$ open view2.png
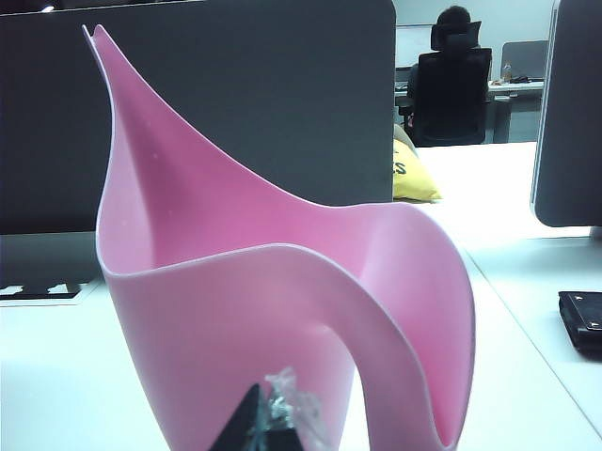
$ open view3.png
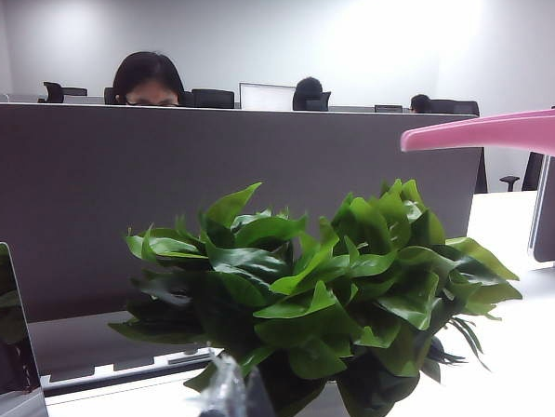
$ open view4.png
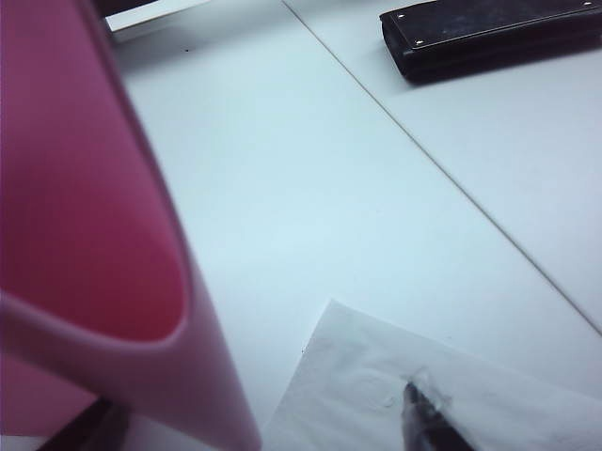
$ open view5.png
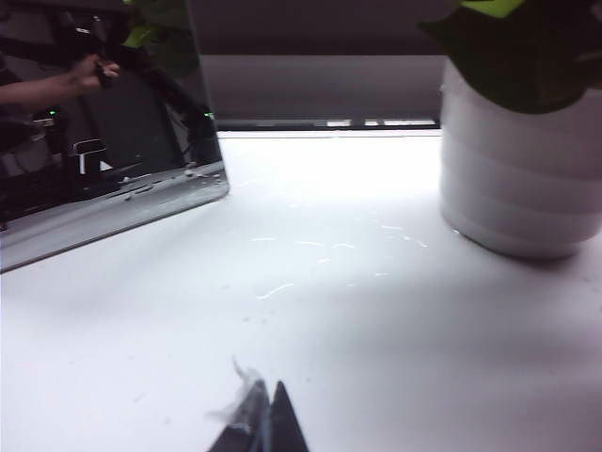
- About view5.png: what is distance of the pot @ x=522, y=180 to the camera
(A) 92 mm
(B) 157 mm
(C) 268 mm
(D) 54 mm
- C
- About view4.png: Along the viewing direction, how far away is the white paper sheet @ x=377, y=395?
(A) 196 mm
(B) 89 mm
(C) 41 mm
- A
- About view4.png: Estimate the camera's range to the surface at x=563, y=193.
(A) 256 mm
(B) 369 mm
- A
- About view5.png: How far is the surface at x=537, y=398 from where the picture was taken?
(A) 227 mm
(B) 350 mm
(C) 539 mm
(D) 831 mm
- A
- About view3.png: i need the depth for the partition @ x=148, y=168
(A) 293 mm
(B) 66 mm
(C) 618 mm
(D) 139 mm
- C
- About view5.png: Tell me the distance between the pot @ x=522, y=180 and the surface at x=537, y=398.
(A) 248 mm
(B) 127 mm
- B
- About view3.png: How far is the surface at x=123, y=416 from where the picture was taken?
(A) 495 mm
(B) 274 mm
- A
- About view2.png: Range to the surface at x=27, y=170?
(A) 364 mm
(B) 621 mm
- B
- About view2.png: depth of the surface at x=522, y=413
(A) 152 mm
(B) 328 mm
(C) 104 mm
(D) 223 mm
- B
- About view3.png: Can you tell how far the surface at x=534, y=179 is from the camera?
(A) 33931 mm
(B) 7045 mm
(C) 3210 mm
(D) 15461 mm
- C
